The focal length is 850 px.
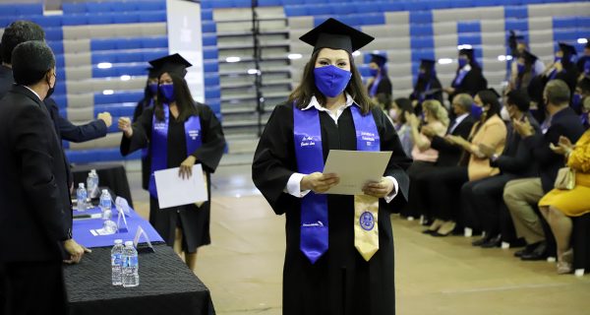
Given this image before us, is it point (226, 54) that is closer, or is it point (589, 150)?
point (589, 150)

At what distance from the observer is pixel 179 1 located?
11312 mm

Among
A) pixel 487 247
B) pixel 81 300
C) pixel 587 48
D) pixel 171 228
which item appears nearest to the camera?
pixel 81 300

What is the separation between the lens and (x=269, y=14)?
16.8m

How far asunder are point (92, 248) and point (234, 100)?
1298cm

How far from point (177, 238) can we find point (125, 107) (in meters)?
10.1

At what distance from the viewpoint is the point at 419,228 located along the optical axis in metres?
9.16

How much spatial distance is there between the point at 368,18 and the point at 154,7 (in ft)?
13.8

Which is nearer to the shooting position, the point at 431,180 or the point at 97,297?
the point at 97,297

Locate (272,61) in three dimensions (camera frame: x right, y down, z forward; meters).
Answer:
(-0.45, -1.93, 17.06)

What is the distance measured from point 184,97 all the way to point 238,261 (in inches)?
78.8

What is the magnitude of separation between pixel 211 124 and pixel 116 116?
32.9 ft

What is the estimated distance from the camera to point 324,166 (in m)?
3.34

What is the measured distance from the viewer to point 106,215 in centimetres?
505

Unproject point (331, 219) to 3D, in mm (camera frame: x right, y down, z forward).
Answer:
(147, 244, 3365)

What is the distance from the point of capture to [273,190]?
3.33m

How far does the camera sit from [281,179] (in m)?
3.30

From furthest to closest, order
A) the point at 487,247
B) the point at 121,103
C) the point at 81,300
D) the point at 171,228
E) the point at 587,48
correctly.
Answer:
the point at 121,103, the point at 587,48, the point at 487,247, the point at 171,228, the point at 81,300

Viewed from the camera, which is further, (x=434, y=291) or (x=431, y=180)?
(x=431, y=180)

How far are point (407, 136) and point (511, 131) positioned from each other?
2.23m

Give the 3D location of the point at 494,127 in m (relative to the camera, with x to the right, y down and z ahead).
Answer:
(1.92, -0.29, 8.17)

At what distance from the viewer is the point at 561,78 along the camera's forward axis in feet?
36.0

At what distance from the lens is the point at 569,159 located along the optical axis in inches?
255
